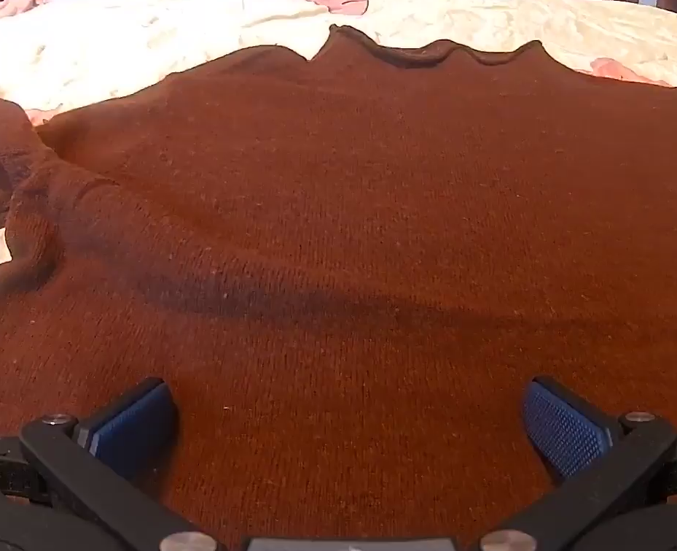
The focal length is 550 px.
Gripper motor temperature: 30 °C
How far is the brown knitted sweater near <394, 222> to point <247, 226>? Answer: 2.5 in.
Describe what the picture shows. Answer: A brown knitted garment is spread out on a pale, pink-patterned fabric, with a gripper's two blue-padded fingers open above it.
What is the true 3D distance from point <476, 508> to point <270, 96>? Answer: 10.3 in.
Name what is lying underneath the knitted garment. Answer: a pale fabric with pink patches
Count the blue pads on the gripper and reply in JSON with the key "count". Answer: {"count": 2}
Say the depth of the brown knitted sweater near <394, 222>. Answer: 9.1 in.
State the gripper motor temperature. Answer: 30 °C
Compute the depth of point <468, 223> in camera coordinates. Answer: 9.0 in.
